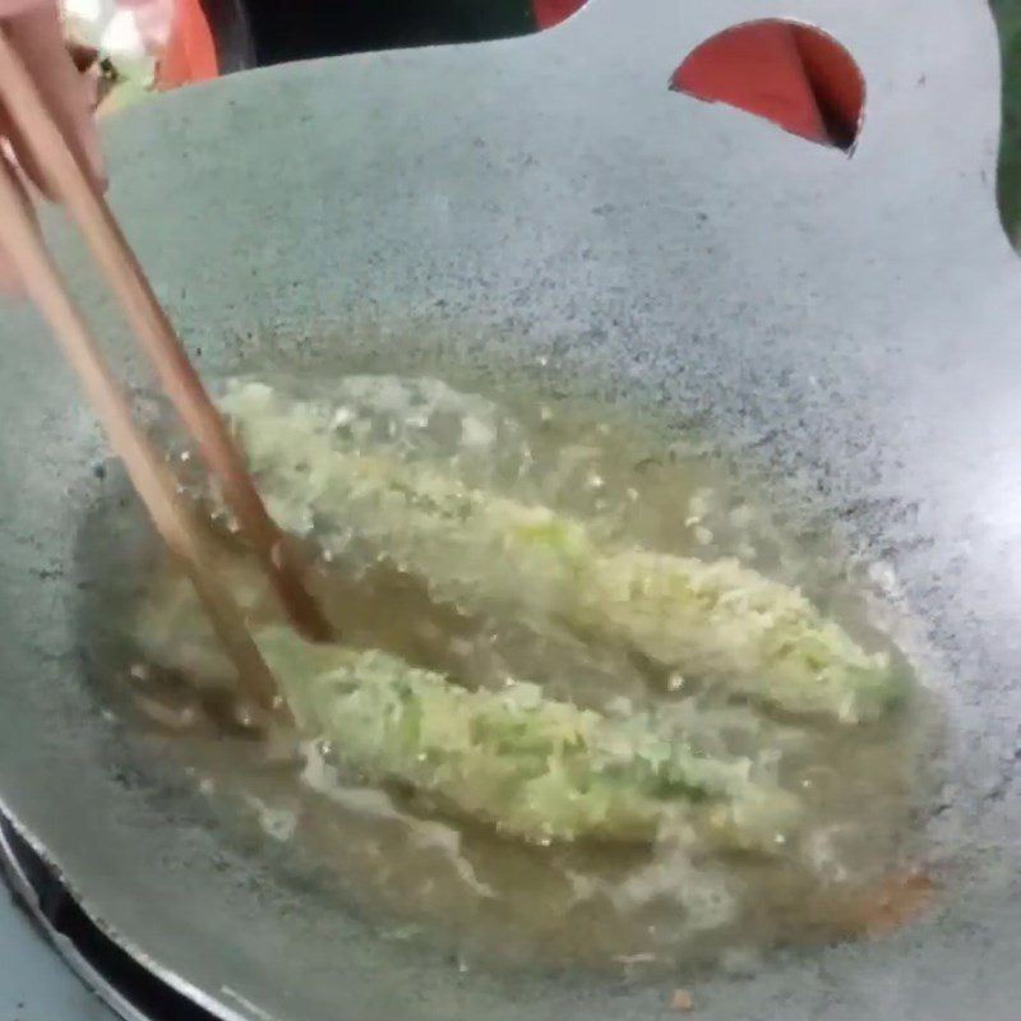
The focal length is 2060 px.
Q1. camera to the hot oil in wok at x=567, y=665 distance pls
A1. The camera is 54cm from the hot oil in wok at x=567, y=665.

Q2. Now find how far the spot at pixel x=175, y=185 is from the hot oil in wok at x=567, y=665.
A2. Straight line: 17cm.

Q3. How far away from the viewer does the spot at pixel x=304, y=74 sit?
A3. Roughly 58cm from the viewpoint.

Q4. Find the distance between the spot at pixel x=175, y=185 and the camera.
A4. 57cm, roughly.

